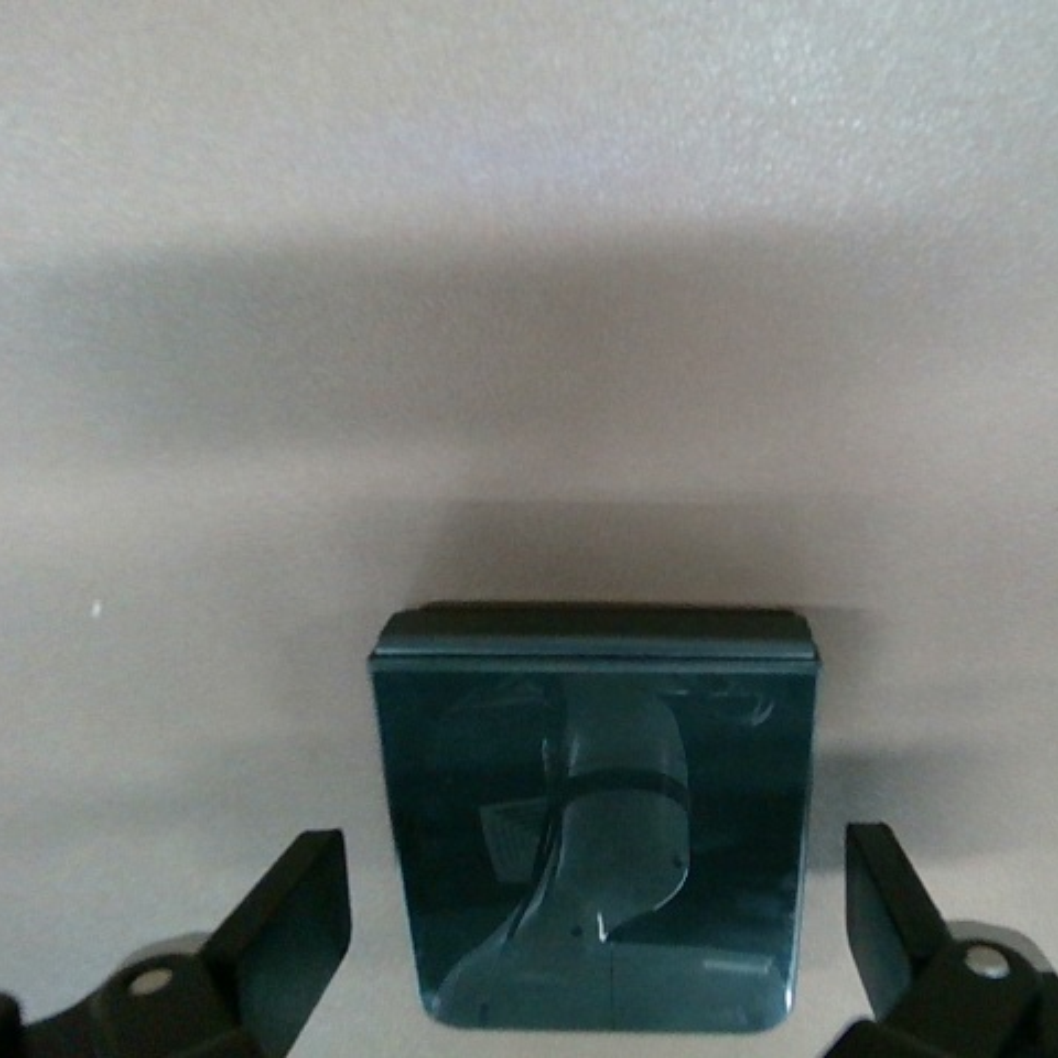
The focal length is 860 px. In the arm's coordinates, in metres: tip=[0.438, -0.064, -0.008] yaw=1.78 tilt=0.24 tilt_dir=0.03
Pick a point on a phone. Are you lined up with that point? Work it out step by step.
Phone: at (594, 812)
Where the gripper would land: (597, 843)
Offset right in the image ~ 0.001 m
Offset up in the image ~ 0.020 m
Image right, in the arm's axes = (cos(yaw), sin(yaw)) = (cos(1.78), sin(1.78)) = (-0.208, 0.978)
Image up, in the arm's axes = (-sin(yaw), cos(yaw)) = (-0.978, -0.208)
Move = offset right * image right + offset up * image up = 0.001 * (-0.208, 0.978) + 0.020 * (-0.978, -0.208) = (-0.020, -0.003) m
Goal = tip + move = (0.438, -0.064) + (-0.020, -0.003) = (0.418, -0.067) m
Distance to move = sqrt((-0.020)**2 + (-0.003)**2) = 0.02022 m
Lined up (within 0.02 m)? 0.02022 >= 0.02, so no
